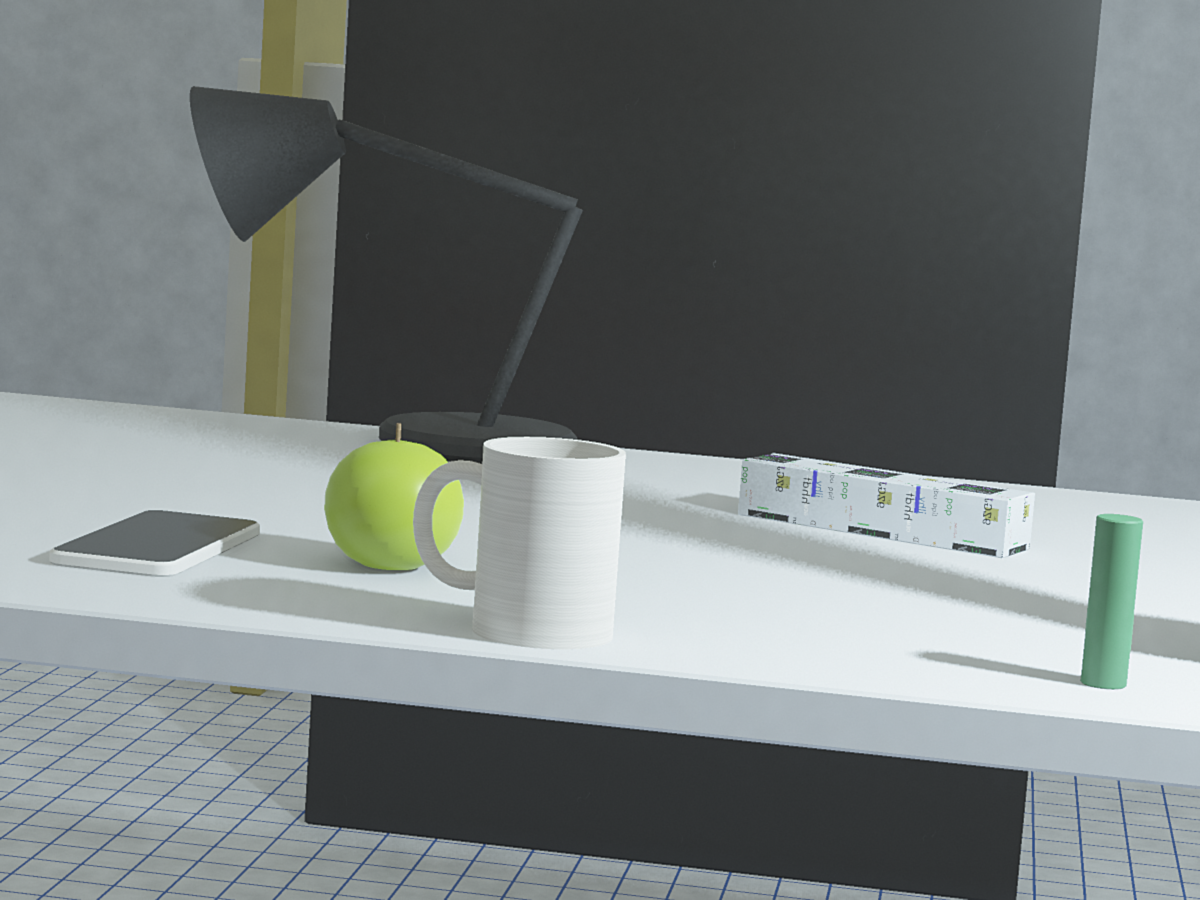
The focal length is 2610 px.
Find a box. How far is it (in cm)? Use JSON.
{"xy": [887, 504], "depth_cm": 165.9}
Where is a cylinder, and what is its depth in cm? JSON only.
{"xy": [1111, 601], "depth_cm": 127.3}
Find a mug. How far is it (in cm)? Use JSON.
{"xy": [536, 540], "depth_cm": 127.6}
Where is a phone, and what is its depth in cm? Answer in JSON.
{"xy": [155, 543], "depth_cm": 143.9}
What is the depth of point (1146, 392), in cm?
458.8
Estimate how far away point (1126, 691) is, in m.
1.279
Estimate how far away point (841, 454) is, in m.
2.888
